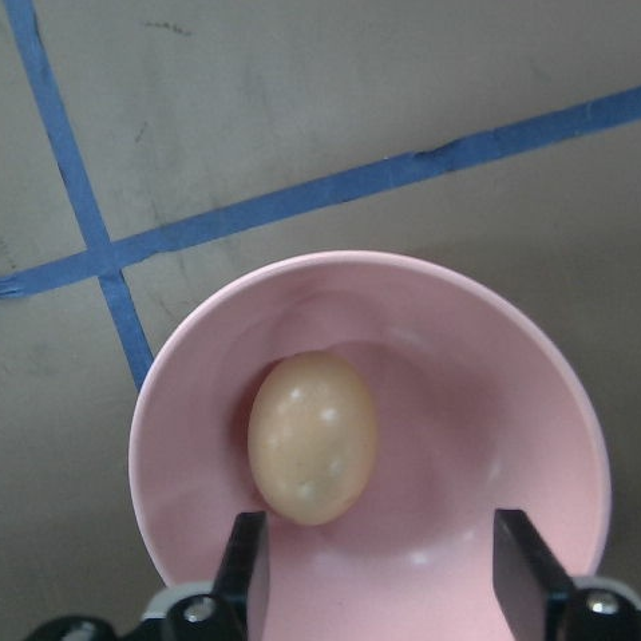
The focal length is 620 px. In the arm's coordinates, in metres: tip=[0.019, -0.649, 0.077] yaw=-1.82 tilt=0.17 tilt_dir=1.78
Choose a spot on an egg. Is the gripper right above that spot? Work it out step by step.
Egg: pixel (313, 419)
Where the gripper would land: (391, 451)
Gap right in the image ≈ -0.023 m
Gap up in the image ≈ 0.020 m
Image right, in the arm's axes = (cos(yaw), sin(yaw)) = (cos(-1.82), sin(-1.82)) = (-0.247, -0.969)
Image up, in the arm's axes = (-sin(yaw), cos(yaw)) = (0.969, -0.247)
Move = gap right · image right + gap up · image up = -0.023 · (-0.247, -0.969) + 0.020 · (0.969, -0.247) = (0.025, 0.017) m
New position = tip + move = (0.019, -0.649) + (0.025, 0.017) = (0.044, -0.632) m
Length of the move = √(0.025² + 0.017²) = 0.030 m
Lined up (within 0.02 m)? 0.030 ≥ 0.02, so no
